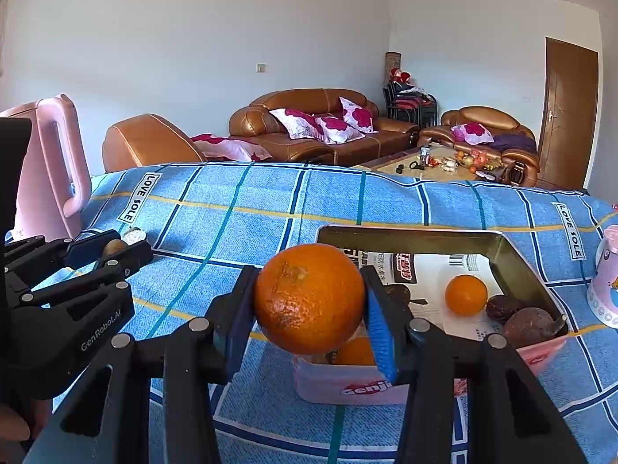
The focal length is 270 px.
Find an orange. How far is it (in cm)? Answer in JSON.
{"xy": [309, 293], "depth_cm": 9.5}
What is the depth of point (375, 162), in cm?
170.3
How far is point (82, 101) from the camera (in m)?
1.441
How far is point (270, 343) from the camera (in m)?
0.183
